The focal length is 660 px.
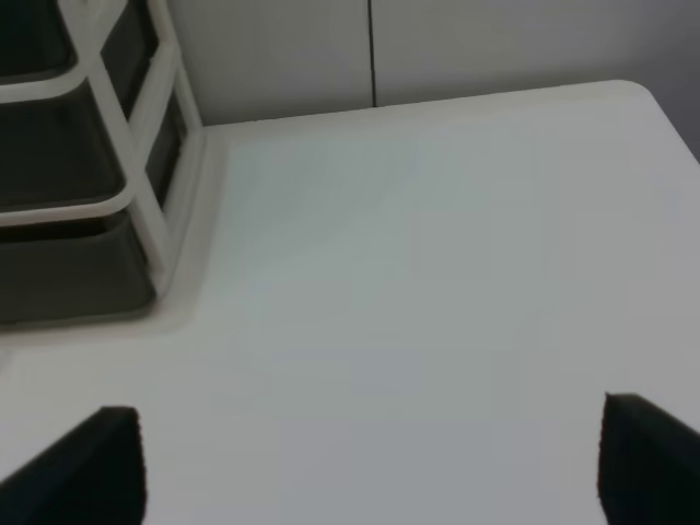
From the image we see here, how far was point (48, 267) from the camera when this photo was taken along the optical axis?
47.3cm

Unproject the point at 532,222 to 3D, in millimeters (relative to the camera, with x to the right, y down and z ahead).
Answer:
(154, -37, 553)

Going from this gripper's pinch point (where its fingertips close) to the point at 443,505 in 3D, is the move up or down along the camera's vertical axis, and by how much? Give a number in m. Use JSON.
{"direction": "down", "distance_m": 0.108}

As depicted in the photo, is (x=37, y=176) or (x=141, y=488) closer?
(x=141, y=488)

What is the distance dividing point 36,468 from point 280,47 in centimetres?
67.1

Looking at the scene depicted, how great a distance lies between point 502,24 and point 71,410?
559 mm

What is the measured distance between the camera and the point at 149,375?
47.6 cm

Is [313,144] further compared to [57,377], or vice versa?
[313,144]

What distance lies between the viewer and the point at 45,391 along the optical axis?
0.475 meters

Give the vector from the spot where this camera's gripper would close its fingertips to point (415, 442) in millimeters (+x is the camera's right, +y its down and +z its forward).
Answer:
(38, 79, 296)

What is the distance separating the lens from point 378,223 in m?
0.572

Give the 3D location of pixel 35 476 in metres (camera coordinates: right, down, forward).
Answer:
(-0.040, 0.027, 0.086)

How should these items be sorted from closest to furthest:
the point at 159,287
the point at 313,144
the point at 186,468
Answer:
the point at 186,468 < the point at 159,287 < the point at 313,144

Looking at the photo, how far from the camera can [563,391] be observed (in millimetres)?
433

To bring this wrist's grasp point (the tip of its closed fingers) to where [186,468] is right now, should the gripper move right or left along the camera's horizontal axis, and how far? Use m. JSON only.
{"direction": "left", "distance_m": 0.107}

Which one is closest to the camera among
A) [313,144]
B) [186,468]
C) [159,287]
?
[186,468]

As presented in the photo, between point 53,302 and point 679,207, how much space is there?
0.501 m

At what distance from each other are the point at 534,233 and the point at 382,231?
0.126 meters

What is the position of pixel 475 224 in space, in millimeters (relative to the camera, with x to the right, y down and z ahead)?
(108, -36, 559)

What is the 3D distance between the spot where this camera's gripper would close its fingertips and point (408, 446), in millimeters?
308

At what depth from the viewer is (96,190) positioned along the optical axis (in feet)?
1.472

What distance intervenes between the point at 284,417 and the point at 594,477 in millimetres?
194

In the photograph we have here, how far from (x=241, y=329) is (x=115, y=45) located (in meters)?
0.233

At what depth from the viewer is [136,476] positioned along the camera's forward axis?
120mm

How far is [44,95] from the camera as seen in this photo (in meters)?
0.400

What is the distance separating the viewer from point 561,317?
47.6 centimetres
